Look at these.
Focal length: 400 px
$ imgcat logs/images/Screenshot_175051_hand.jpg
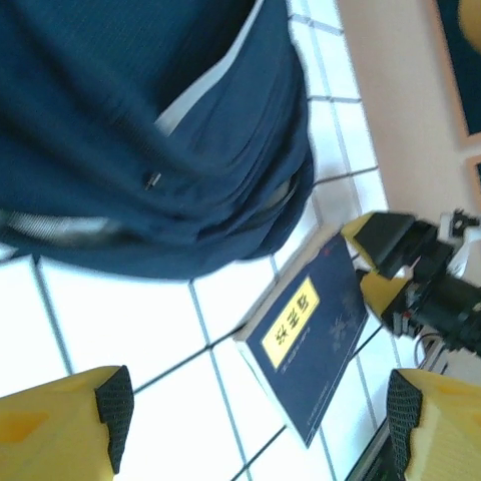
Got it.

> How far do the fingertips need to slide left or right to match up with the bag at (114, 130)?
left 6 cm
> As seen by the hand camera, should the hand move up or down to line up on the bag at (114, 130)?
up
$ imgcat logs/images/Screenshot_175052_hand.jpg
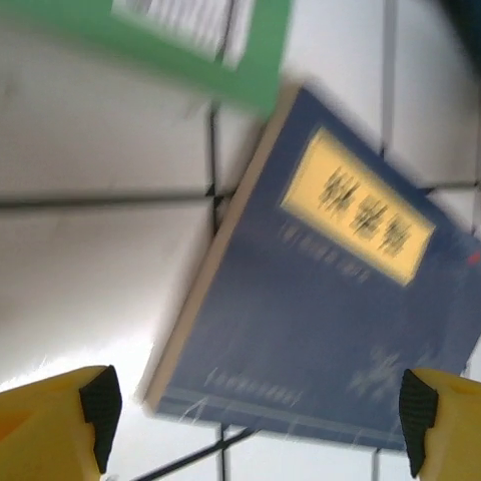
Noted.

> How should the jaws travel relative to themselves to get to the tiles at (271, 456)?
right 1 cm, down 9 cm and forward 5 cm
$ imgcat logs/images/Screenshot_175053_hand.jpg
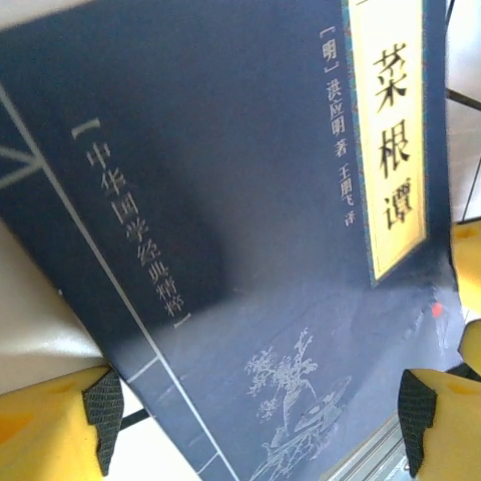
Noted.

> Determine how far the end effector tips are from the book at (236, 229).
roughly 4 cm
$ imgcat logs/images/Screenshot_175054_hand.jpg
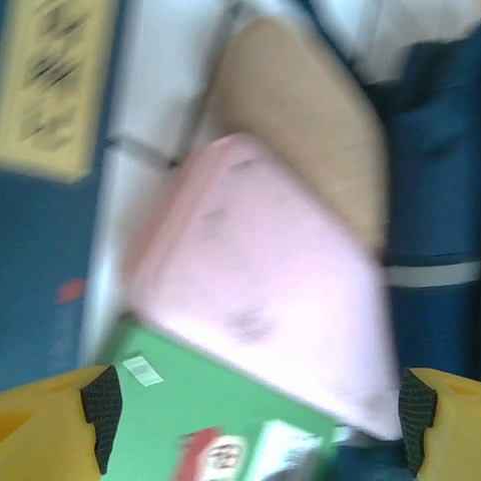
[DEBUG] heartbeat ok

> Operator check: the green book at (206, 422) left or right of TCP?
left
